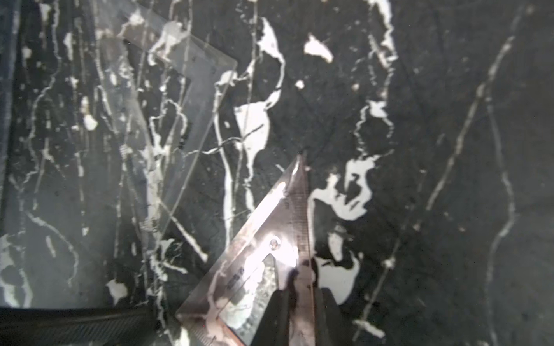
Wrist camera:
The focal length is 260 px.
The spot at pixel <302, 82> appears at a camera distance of 9 cm.
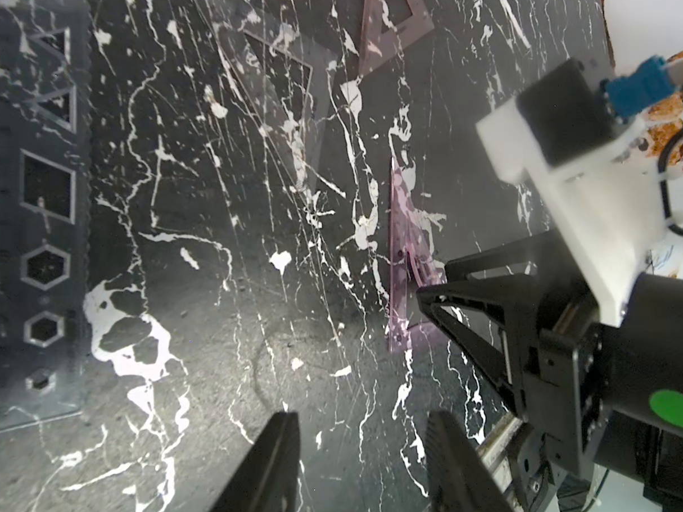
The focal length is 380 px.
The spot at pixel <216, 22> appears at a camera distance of 17 cm.
